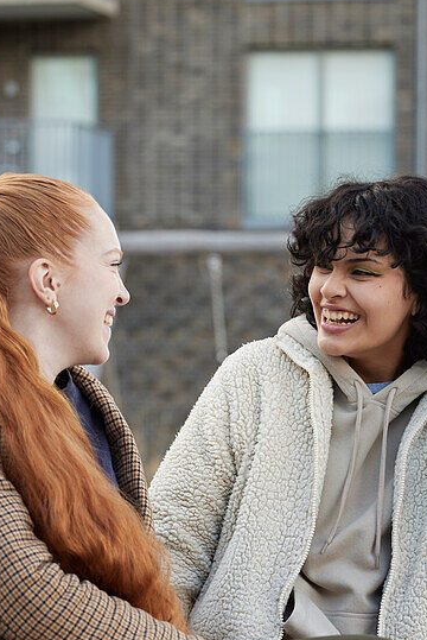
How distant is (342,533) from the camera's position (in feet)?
11.2

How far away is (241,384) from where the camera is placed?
3.55 meters

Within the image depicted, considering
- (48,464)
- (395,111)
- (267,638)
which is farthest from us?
(395,111)

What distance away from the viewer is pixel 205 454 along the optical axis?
3.48m

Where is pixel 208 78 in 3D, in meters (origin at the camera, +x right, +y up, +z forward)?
(-0.07, 3.27, 22.15)

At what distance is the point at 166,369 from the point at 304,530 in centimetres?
1910

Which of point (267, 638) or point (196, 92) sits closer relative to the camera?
point (267, 638)

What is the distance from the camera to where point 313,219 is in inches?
141

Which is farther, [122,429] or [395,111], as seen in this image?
[395,111]

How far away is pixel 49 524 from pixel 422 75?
1956 centimetres

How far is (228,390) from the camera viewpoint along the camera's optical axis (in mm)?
3546

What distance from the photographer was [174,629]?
2.82m

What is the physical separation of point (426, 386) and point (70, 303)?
36.6 inches

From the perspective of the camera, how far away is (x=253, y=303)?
2223cm

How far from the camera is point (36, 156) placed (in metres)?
22.3

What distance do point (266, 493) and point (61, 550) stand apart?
770 millimetres

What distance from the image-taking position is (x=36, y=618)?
2.60 metres

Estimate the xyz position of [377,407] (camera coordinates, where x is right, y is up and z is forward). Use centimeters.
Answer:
(36, -19, 354)

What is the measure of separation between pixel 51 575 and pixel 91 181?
776 inches

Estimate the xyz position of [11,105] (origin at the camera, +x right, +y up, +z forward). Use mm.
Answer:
(-2820, 2988, 22818)

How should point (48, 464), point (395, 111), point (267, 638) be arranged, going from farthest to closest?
point (395, 111) > point (267, 638) > point (48, 464)

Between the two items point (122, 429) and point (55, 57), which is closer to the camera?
point (122, 429)

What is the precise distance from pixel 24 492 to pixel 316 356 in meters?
1.04
